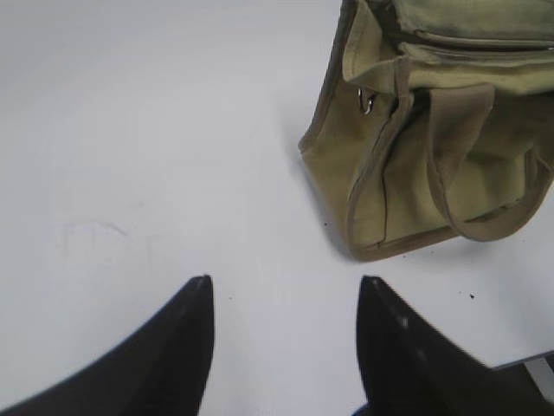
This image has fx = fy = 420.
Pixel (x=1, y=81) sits 0.571m from the camera.
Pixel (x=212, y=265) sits 0.399m from the camera.
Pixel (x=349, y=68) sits 0.303m from the camera.
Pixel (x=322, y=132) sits 0.400m from the camera.
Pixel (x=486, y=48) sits 0.308m from the camera.
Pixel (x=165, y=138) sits 0.510m from the camera.
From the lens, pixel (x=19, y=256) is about 0.400m away.
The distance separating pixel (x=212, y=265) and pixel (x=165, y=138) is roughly 0.188m.
